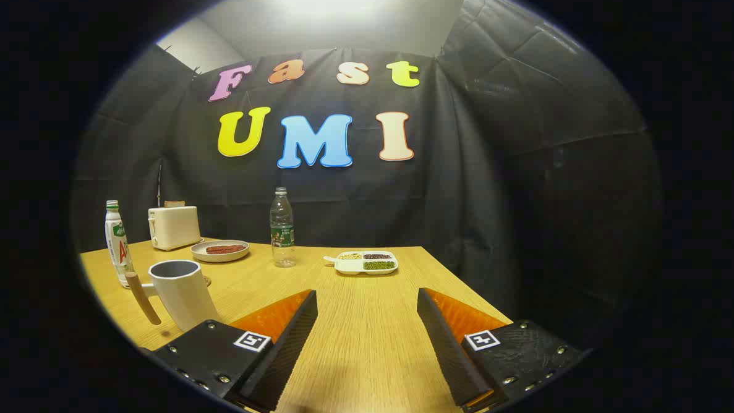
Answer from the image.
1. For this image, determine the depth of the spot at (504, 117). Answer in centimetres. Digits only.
57.2
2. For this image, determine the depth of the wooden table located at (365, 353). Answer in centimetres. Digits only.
17.2
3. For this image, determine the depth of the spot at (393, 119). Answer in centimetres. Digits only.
83.0
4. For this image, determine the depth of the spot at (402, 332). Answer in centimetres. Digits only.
21.6
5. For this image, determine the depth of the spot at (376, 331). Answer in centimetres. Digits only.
21.9
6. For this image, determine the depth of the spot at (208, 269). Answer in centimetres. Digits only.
38.4
